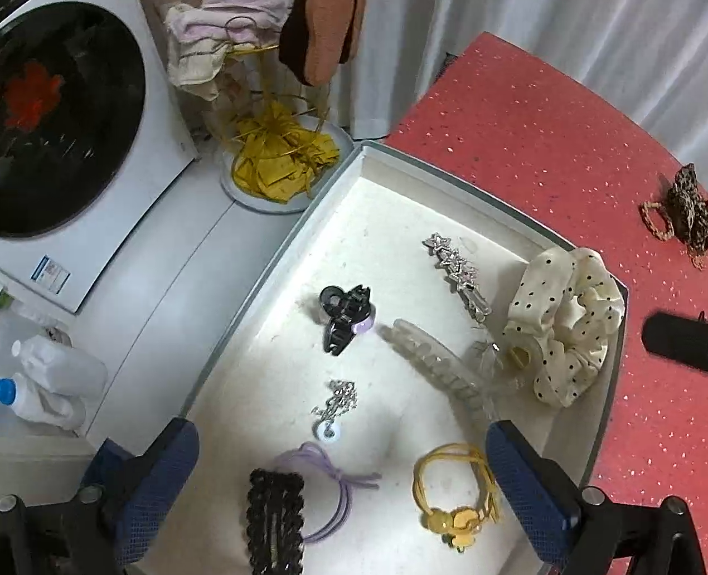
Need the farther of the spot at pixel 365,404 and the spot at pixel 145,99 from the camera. The spot at pixel 145,99
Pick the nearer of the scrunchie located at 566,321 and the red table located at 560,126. The scrunchie
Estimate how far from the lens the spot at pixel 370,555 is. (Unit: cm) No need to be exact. 14 cm
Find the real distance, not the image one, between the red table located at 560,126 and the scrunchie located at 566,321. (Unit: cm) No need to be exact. 27 cm
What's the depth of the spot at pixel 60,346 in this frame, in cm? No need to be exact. 56 cm
